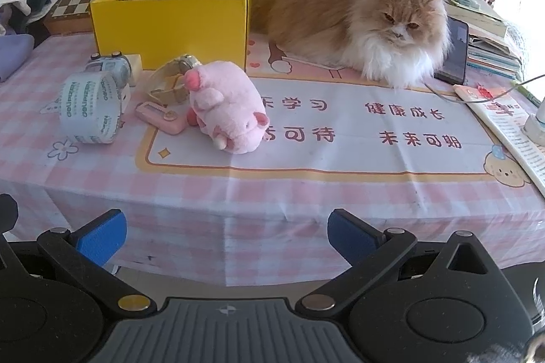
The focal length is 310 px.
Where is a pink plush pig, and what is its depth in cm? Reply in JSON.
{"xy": [226, 108], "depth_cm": 30.9}
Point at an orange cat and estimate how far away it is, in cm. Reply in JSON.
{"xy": [354, 22], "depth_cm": 45.6}
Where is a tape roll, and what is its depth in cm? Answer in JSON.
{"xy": [92, 114], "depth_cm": 29.7}
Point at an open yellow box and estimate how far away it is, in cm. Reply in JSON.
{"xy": [171, 30], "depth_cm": 43.2}
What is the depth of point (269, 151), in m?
0.340
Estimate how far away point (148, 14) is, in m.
0.418
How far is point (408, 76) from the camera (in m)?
0.435
